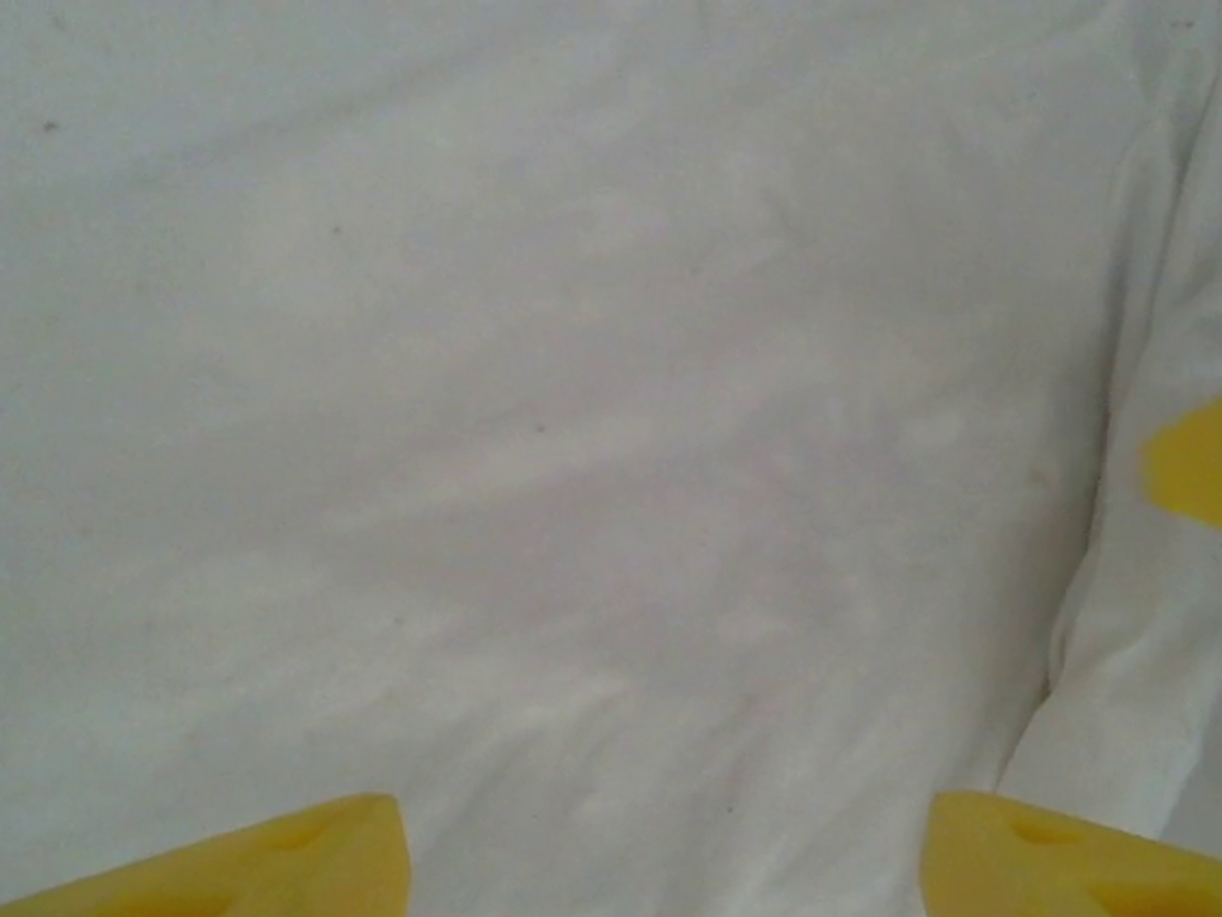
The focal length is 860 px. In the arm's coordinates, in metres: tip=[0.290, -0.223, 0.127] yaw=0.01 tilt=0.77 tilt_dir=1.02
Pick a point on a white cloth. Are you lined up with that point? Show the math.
White cloth: at (547, 421)
Going straight down, the gripper lands at: (442, 759)
Gap right in the picture ≈ 0.023 m
Gap up in the picture ≈ 0.079 m
Picture right, in the arm's axes = (cos(yaw), sin(yaw)) = (cos(0.01), sin(0.01)) = (1.000, 0.010)
Picture up, in the arm's axes = (-sin(yaw), cos(yaw)) = (-0.010, 1.000)
Move = gap right * picture right + gap up * picture up = 0.023 * (1.000, 0.010) + 0.079 * (-0.010, 1.000) = (0.022, 0.079) m
New position = tip + move = (0.290, -0.223) + (0.022, 0.079) = (0.312, -0.144) m
Distance to move = sqrt(0.022^2 + 0.079^2) = 0.082 m
Lined up (within 0.02 m)? 0.082 >= 0.02, so no
